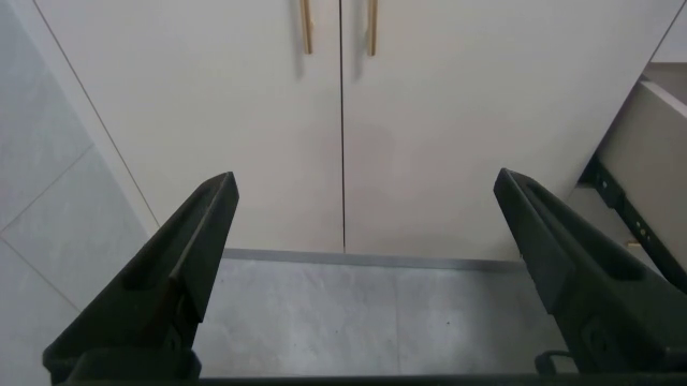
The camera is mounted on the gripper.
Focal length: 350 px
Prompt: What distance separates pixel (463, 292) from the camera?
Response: 799mm

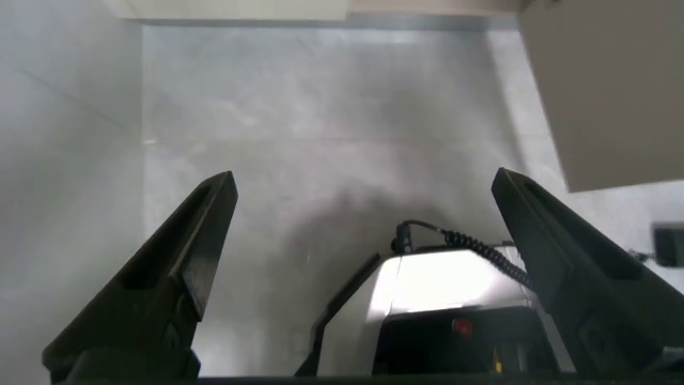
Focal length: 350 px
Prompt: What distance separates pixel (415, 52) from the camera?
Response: 826mm

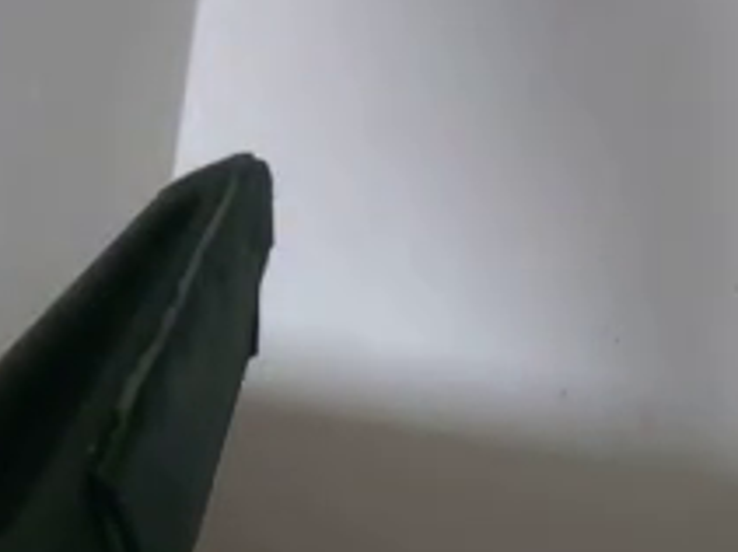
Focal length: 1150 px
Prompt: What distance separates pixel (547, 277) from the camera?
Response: 414mm

